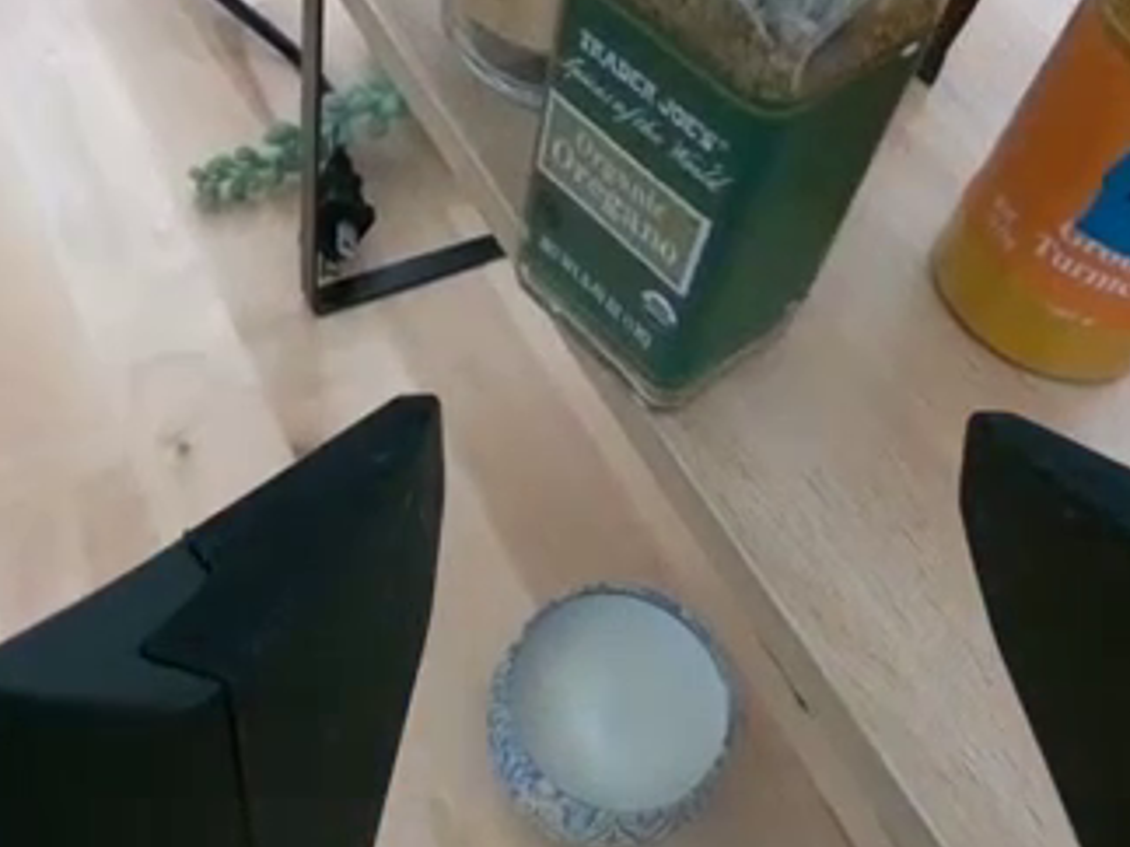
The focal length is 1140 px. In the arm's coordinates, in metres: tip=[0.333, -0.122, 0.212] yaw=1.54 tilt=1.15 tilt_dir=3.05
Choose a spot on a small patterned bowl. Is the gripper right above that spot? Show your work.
Small patterned bowl: at (610, 687)
Spot straight below the gripper: below the picture
Gap right in the picture ≈ 0.017 m
Gap up in the picture ≈ 0.060 m
Picture right, in the arm's axes = (cos(yaw), sin(yaw)) = (cos(1.54), sin(1.54)) = (0.031, 1.000)
Picture up, in the arm's axes = (-sin(yaw), cos(yaw)) = (-1.000, 0.031)
Move = gap right · picture right + gap up · picture up = 0.017 · (0.031, 1.000) + 0.060 · (-1.000, 0.031) = (-0.059, 0.019) m
Target = tip + move = (0.333, -0.122) + (-0.059, 0.019) = (0.274, -0.103) m
Distance to move = √((-0.059)² + 0.019²) = 0.062 m
Lined up (within 0.02 m)? 0.062 ≥ 0.02, so no
